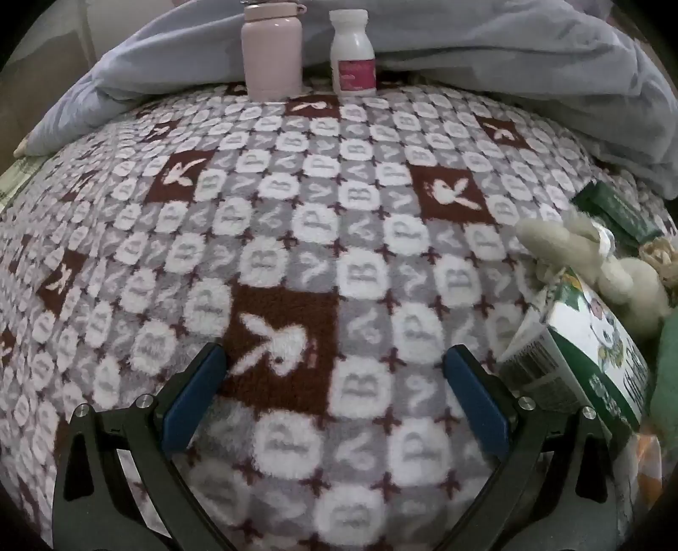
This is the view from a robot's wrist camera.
> Work out how far the spot at pixel (301, 259) is from the camera's viewpoint. Use metres.
0.127
> How far is the spot at pixel (179, 341) from me, looking through this camera, in metres?
0.102
> Depth of the spot at pixel (226, 66) from the viewer, in metres?
0.255
> please estimate depth for the spot at pixel (366, 232)
Use metres.
0.136
> I want to know how far the spot at pixel (250, 445) is from the camera. Use metres.
0.079
> Given the spot at pixel (476, 384) and the spot at pixel (350, 217), return the one closer to the camera.
spot at pixel (476, 384)
> What's the distance between the spot at pixel (366, 232) and the spot at pixel (226, 66), in metres?
0.343
> Could you tell me how far apart the spot at pixel (250, 445) and the spot at pixel (179, 341) really are, in metres?
0.057
